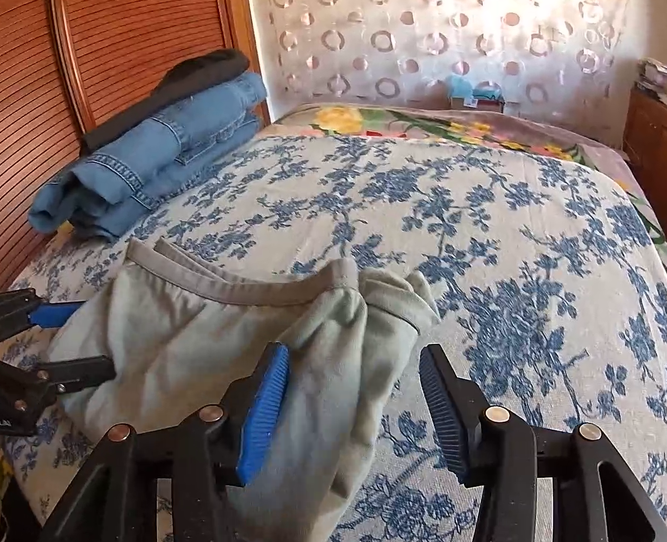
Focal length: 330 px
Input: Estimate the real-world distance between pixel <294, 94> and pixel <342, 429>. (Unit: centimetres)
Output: About 235.6cm.
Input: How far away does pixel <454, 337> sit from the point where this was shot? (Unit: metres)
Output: Roughly 0.164m from the viewpoint.
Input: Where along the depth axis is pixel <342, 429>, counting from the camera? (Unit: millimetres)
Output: Looks like 102mm.
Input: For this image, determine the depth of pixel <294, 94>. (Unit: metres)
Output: Around 2.057m.
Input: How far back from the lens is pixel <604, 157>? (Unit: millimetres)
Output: Roughly 864mm.
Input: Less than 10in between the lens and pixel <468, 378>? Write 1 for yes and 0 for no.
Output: 1
